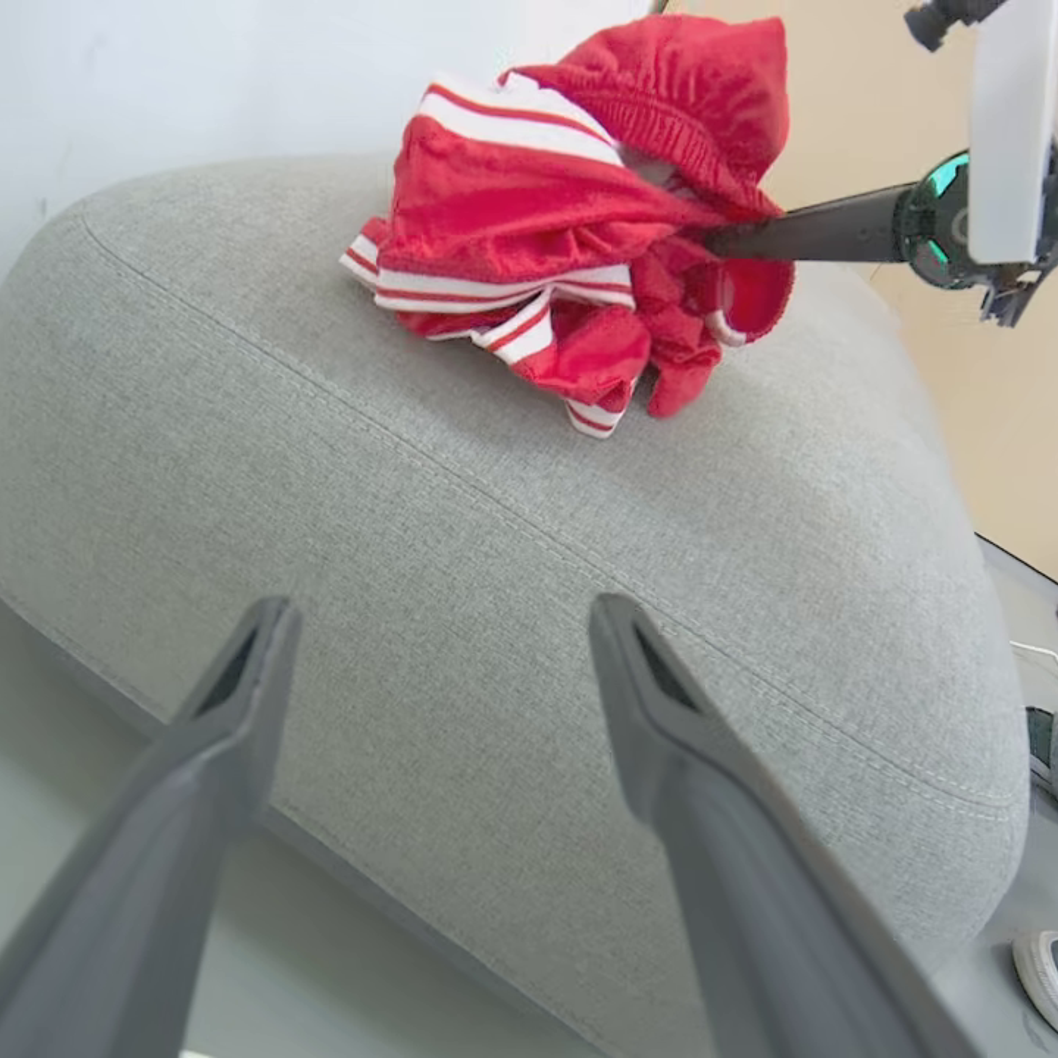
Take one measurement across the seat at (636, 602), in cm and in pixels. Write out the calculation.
Real size ≈ 52.0 cm
Edges: (62, 215), (1019, 861)
Size in pixels = √((1019 − 62)² + (861 − 215)²) = 1155 px
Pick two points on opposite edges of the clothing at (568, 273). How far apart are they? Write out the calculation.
Real size ≈ 14.6 cm
Edges: (560, 58), (574, 427)
Size in pixels = √((574 − 560)² + (427 − 58)²) = 369 px
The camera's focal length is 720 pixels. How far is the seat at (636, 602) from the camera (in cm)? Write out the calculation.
Depth = focal length × real size / size in pixels = 720 × 52.0 / 1155 = 32.4 cm
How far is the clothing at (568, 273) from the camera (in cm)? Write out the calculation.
Depth = focal length × real size / size in pixels = 720 × 14.6 / 369 = 28.5 cm
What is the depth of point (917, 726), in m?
0.285
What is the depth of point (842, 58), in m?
1.032
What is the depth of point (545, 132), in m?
0.254
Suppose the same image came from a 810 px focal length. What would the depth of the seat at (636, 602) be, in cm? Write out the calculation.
Depth = focal length × real size / size in pixels = 810 × 52.0 / 1155 = 36.5 cm
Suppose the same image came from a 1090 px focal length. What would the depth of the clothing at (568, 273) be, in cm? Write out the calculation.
Depth = focal length × real size / size in pixels = 1090 × 14.6 / 369 = 43.1 cm
